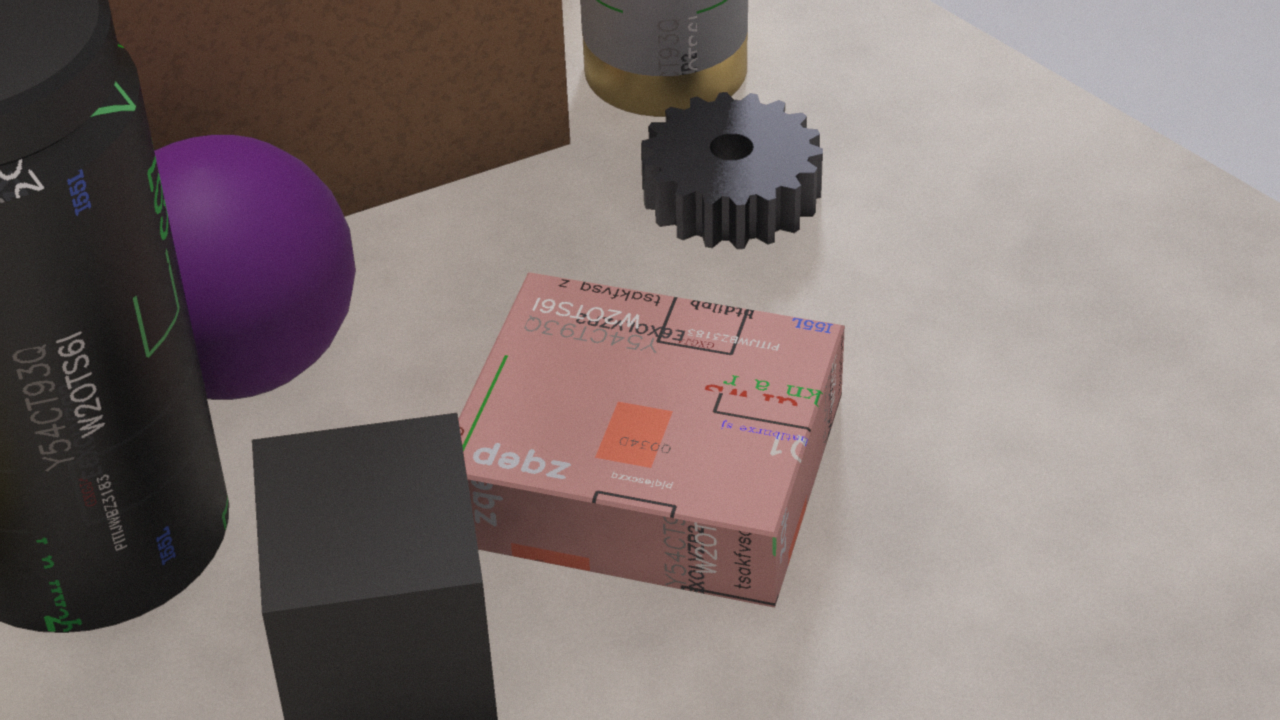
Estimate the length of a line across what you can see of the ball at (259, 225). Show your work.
Physical span ~ 6.2 cm
Edges: (240, 136), (292, 379)
Span in pixels = sqrt((292 - 240)**2 + (379 - 136)**2) = 249 px
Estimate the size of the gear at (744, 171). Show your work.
Physical span ~ 5.0 cm
Edges: (642, 171), (821, 171)
Span in pixels = 821 - 642 = 179 px
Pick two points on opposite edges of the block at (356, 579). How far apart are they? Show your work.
Physical span ~ 4.6 cm
Edges: (260, 590), (480, 565)
Span in pixels = sqrt((480 - 260)**2 + (590 - 565)**2) = 221 px
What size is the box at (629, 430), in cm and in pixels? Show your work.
Physical span ~ 8.7 cm
Edges: (468, 399), (818, 468)
Span in pixels = sqrt((818 - 468)**2 + (468 - 399)**2) = 357 px
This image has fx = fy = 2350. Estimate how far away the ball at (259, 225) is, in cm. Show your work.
Distance = focal length * physical span / span in pixels = 2350 * 6.2 / 249 = 58.5 cm
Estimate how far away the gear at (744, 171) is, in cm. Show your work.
Distance = focal length * physical span / span in pixels = 2350 * 5.0 / 179 = 65.6 cm
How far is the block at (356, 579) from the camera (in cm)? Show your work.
Distance = focal length * physical span / span in pixels = 2350 * 4.6 / 221 = 48.9 cm
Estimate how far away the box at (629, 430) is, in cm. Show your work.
Distance = focal length * physical span / span in pixels = 2350 * 8.7 / 357 = 57.3 cm
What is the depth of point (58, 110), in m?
0.463
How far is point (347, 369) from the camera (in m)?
0.622
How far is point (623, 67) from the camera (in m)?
0.689
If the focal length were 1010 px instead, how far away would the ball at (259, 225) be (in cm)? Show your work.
Distance = focal length * physical span / span in pixels = 1010 * 6.2 / 249 = 25.1 cm
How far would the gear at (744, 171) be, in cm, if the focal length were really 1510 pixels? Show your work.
Distance = focal length * physical span / span in pixels = 1510 * 5.0 / 179 = 42.2 cm
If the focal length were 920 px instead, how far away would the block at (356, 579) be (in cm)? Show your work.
Distance = focal length * physical span / span in pixels = 920 * 4.6 / 221 = 19.1 cm
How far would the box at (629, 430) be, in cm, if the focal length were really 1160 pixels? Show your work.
Distance = focal length * physical span / span in pixels = 1160 * 8.7 / 357 = 28.3 cm
